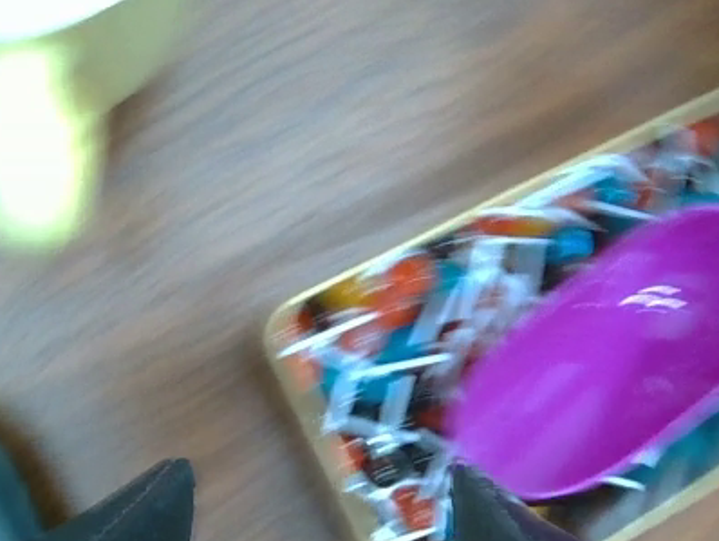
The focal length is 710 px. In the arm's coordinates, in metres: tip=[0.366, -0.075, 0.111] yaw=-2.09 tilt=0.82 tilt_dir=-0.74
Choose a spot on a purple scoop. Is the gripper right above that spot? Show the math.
Purple scoop: at (692, 304)
Where the gripper would land: (268, 418)
Gap right in the picture ≈ 0.140 m
Gap up in the picture ≈ 0.040 m
Picture right, in the arm's axes = (cos(yaw), sin(yaw)) = (cos(-2.09), sin(-2.09)) = (-0.496, -0.868)
Picture up, in the arm's axes = (-sin(yaw), cos(yaw)) = (0.868, -0.496)
Move = gap right * picture right + gap up * picture up = 0.140 * (-0.496, -0.868) + 0.040 * (0.868, -0.496) = (-0.035, -0.141) m
Target = tip + move = (0.366, -0.075) + (-0.035, -0.141) = (0.331, -0.216) m
Length of the move = sqrt((-0.035)^2 + (-0.141)^2) = 0.145 m
Lined up (within 0.02 m)? 0.145 >= 0.02, so no
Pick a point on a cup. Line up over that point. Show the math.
Cup: at (46, 18)
Where the gripper would land: (268, 418)
Gap right in the picture ≈ -0.052 m
Gap up in the picture ≈ 0.087 m
Picture right, in the arm's axes = (cos(yaw), sin(yaw)) = (cos(-2.09), sin(-2.09)) = (-0.496, -0.868)
Picture up, in the arm's axes = (-sin(yaw), cos(yaw)) = (0.868, -0.496)
Move = gap right * picture right + gap up * picture up = -0.052 * (-0.496, -0.868) + 0.087 * (0.868, -0.496) = (0.101, 0.002) m
Target = tip + move = (0.366, -0.075) + (0.101, 0.002) = (0.467, -0.073) m
Length of the move = sqrt(0.101^2 + 0.002^2) = 0.101 m
Lined up to begin with (within 0.02 m)? 0.101 >= 0.02, so no
